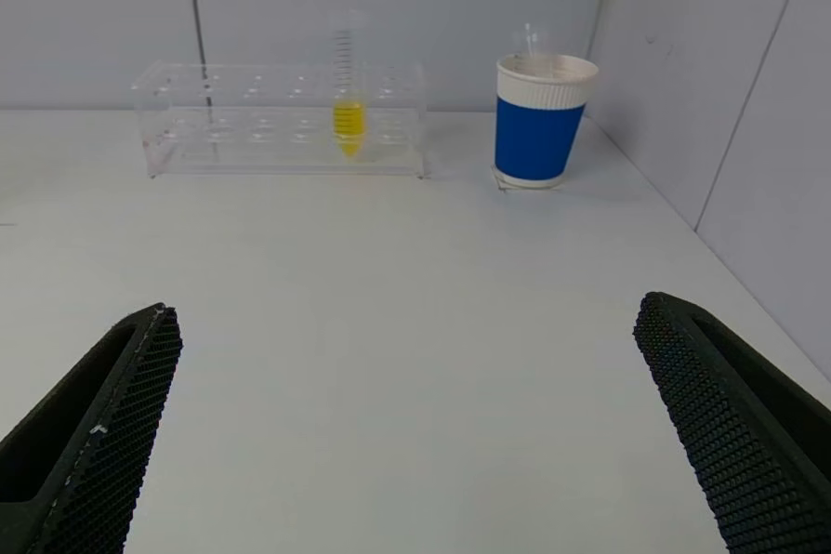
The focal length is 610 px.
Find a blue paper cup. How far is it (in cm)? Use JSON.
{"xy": [545, 82], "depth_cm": 44.1}
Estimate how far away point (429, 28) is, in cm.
61.5
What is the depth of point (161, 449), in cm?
27.8
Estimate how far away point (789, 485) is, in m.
0.078
